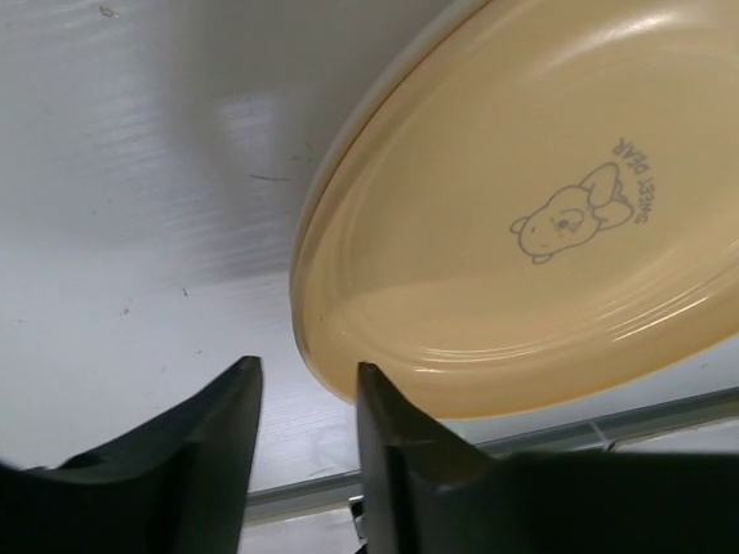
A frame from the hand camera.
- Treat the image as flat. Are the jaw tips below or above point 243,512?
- above
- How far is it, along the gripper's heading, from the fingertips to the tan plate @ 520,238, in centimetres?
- 4.3 centimetres
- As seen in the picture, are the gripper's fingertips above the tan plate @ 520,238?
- no
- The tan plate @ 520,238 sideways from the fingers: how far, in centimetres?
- 6.9 centimetres to the right
